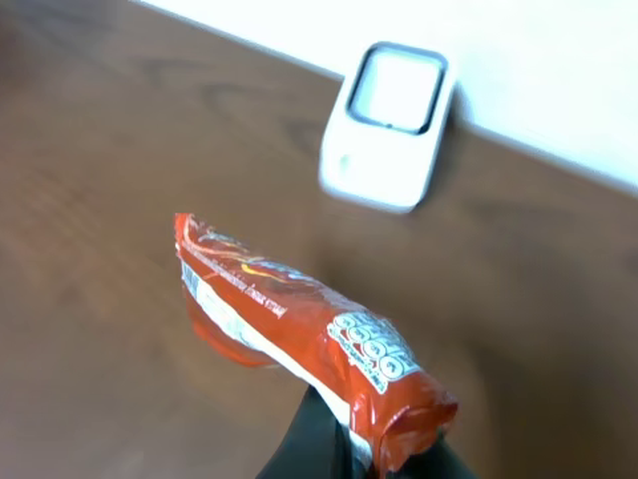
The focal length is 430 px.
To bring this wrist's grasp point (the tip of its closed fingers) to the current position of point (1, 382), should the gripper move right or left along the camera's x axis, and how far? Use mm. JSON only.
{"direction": "left", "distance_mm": 211}

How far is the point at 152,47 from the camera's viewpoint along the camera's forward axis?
518 millimetres

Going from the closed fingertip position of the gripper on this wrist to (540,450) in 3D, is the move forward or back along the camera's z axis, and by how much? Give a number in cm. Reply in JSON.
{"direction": "forward", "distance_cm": 16.7}

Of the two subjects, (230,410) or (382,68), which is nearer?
(230,410)

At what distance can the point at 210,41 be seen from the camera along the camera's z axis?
525 mm

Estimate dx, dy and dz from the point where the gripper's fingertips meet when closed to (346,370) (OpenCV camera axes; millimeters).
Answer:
(-2, -12, -19)

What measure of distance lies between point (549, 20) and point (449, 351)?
0.913 ft

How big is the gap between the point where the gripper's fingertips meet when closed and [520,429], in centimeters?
23.2

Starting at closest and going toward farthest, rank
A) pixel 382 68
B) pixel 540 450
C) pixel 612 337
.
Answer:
pixel 540 450
pixel 612 337
pixel 382 68

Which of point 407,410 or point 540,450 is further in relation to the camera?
point 540,450

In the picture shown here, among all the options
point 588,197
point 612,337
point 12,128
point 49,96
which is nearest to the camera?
point 612,337

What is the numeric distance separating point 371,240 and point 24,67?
431 mm

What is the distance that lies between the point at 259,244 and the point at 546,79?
0.29m

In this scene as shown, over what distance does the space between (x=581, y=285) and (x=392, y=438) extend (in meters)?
0.34

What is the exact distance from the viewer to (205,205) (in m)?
0.38

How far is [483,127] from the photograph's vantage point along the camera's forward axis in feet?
1.44

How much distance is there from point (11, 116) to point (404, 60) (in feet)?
1.26

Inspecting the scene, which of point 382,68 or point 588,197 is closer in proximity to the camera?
point 382,68

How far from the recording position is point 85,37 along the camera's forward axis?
20.74 inches

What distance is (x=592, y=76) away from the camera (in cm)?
34.6

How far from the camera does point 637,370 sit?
11.45 inches

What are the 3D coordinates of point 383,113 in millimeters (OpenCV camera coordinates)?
(52, -101, 342)

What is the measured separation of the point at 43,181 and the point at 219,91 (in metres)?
0.19

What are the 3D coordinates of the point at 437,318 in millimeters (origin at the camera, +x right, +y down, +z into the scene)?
(89, 59, 315)

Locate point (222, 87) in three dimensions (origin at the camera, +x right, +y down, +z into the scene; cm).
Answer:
(-10.3, -16.5, 47.3)

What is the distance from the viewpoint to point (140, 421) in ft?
0.91

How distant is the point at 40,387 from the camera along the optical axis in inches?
11.43
